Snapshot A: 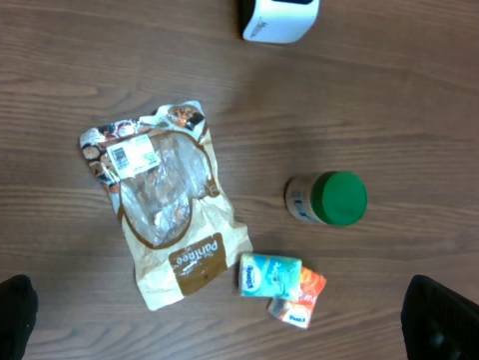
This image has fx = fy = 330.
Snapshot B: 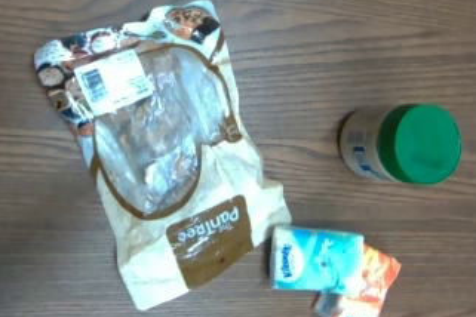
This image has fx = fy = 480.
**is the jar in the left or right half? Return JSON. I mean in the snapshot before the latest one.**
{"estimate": "right"}

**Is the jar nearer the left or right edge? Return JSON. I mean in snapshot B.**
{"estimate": "right"}

